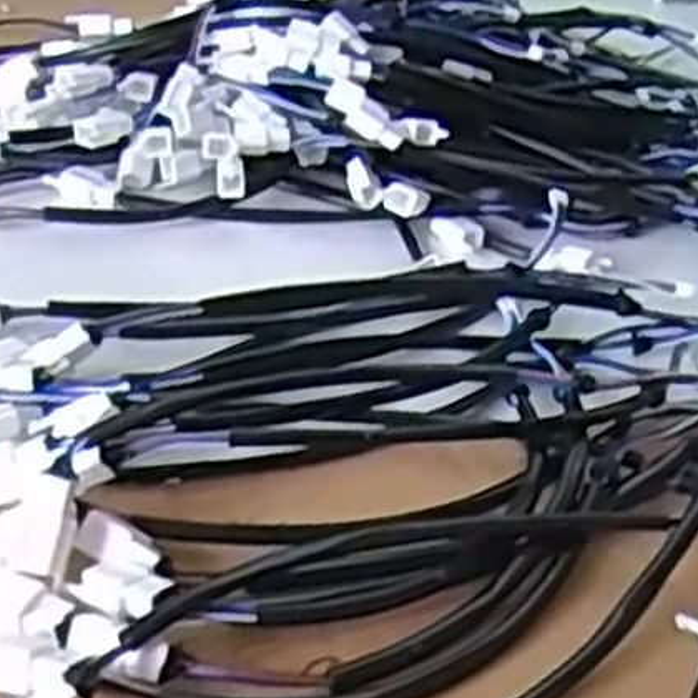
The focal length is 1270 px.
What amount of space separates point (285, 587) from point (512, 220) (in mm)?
347

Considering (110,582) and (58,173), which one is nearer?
(110,582)

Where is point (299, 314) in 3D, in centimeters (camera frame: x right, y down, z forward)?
(-2.2, -1.6, 58.5)

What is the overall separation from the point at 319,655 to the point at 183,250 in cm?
32.4

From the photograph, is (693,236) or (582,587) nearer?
(582,587)

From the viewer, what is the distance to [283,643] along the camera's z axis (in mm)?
408

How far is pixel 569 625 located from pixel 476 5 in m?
0.54

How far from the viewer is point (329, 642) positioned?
40.7 cm

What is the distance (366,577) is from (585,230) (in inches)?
13.66

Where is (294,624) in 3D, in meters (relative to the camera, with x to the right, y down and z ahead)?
(-0.016, 0.086, 0.412)

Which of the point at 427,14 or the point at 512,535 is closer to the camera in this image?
the point at 512,535

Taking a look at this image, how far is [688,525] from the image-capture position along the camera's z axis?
1.459 feet

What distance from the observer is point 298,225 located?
70.1 cm

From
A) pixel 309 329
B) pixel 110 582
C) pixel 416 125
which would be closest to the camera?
pixel 110 582

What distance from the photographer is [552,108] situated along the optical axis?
0.80 m

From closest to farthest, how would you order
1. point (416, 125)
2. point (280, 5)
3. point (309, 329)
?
point (309, 329) → point (416, 125) → point (280, 5)

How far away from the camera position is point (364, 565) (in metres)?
0.42

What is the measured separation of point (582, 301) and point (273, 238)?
0.19 meters

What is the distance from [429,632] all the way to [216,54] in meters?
0.45

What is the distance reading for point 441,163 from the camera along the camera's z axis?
71.4 centimetres

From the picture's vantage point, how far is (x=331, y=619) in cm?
41.4

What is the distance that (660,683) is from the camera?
406mm

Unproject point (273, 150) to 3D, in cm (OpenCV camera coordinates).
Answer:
(-4.3, -11.2, 72.0)
